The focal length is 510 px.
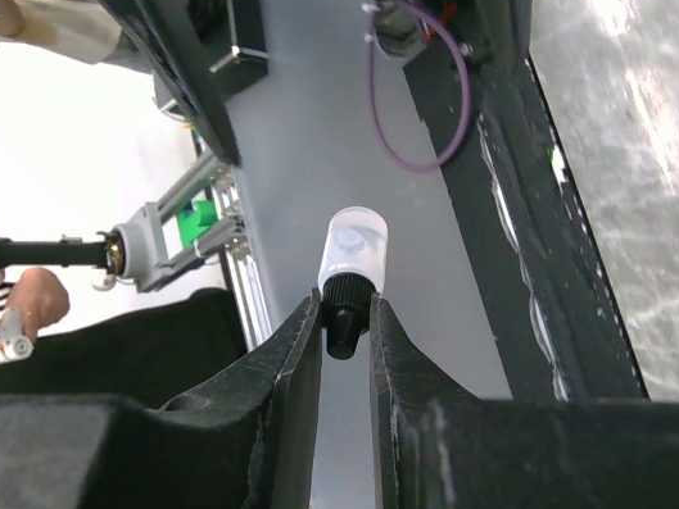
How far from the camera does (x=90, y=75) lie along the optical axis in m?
1.526

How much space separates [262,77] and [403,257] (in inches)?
14.16

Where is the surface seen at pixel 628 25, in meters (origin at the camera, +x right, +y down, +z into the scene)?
(0.218, -0.173, 0.364)

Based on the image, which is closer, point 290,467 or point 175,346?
point 290,467

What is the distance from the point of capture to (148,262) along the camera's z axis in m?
1.001

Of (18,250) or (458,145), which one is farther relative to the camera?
(18,250)

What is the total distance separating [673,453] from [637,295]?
405 millimetres

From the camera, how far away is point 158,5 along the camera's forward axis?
11.7cm

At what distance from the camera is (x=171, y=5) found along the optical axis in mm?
125

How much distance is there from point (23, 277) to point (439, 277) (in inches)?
29.91

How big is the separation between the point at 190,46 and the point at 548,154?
14.16 inches

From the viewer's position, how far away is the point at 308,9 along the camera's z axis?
0.636 meters

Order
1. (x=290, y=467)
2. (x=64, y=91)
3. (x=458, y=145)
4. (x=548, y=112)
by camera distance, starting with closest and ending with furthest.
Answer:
(x=290, y=467) < (x=548, y=112) < (x=458, y=145) < (x=64, y=91)

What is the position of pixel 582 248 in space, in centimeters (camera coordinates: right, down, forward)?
(20.0, -0.5, 40.5)

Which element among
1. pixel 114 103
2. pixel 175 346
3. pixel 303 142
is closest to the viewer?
pixel 303 142

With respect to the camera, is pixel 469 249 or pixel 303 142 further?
pixel 303 142

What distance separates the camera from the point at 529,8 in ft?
0.429

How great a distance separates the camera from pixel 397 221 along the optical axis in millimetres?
553

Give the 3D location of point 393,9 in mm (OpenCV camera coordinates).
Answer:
(57, -258, 523)

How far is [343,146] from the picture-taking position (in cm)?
61.0

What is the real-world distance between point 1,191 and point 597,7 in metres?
2.000

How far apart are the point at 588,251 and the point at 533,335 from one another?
0.090m

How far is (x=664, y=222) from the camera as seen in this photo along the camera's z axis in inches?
14.10
